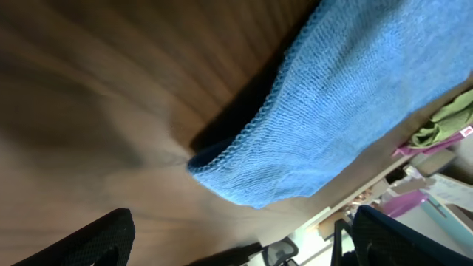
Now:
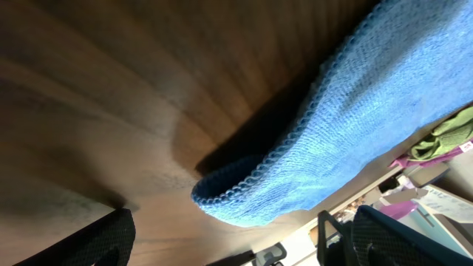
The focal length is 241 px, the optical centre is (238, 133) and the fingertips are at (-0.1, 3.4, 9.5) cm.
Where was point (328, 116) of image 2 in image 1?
[304, 98]
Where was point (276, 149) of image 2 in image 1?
[251, 122]
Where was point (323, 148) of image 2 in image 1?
[308, 131]
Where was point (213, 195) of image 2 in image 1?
[203, 164]
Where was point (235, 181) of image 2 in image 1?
[219, 151]
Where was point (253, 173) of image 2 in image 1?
[233, 143]
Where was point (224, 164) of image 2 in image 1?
[215, 142]
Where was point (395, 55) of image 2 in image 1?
[355, 41]
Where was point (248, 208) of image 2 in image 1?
[239, 182]
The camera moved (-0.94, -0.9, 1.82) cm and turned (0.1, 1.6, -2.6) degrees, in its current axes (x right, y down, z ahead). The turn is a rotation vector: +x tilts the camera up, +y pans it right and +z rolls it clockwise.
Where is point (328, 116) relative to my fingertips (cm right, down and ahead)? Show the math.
In image 1: (304, 98)
Lens distortion: small
With the camera's turn undone = (304, 98) rotated by (-0.1, -1.6, 2.6) degrees = (298, 102)
Disparity in x = 298 − 328 = -30 px
Pixels from centre = 298 − 238 = 60 px
Depth = (focal length × move right − pixels from centre × move ahead) ÷ disparity = (241 × (-0.94) − 60 × 1.82) ÷ (-30) = (-226.54 − 109.2) ÷ (-30) = -335.74 ÷ (-30) = 11.2 cm
Right of the camera = (x − centre x) × depth ÷ focal length = (328 − 238) × 11.2 ÷ 241 = 4.2 cm
Down from the camera = (y − centre y) × depth ÷ focal length = (116 − 133) × 11.2 ÷ 241 = -0.8 cm
From the fingertips = (right, down, depth) − fingertips = (4.2, -0.8, 11.2) − (-0.1, 3.4, 9.5) = (4.3, -4.2, 1.7) cm
Between the fingers? no
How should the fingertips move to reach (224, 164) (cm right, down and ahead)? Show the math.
In image 1: (215, 142)
Lens distortion: small
With the camera's turn undone = (215, 142) rotated by (-0.1, -1.6, 2.6) degrees = (208, 141)
Disparity in y = 141 − 164 = -23 px
Pixels from centre = 141 − 133 = 8 px
Depth = (focal length × move down − pixels from centre × move ahead) ÷ disparity = (241 × (-0.9) − 8 × 1.82) ÷ (-23) = (-216.9 − 14.56) ÷ (-23) = -231.46 ÷ (-23) = 10.1 cm
Right of the camera = (x − centre x) × depth ÷ focal length = (224 − 238) × 10.1 ÷ 241 = -0.6 cm
Down from the camera = (y − centre y) × depth ÷ focal length = (164 − 133) × 10.1 ÷ 241 = 1.3 cm
From the fingertips = (right, down, depth) − fingertips = (-0.6, 1.3, 10.1) − (-0.1, 3.4, 9.5) = (-0.5, -2.1, 0.6) cm
Between the fingers? maybe
